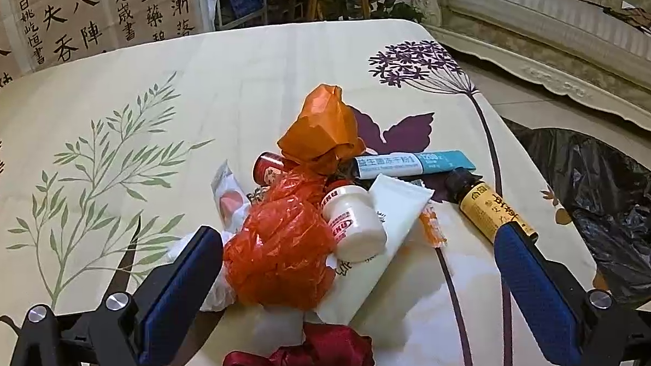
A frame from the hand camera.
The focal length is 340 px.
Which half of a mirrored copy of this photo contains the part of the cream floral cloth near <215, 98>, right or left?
right
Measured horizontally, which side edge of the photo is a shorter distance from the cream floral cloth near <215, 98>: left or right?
left
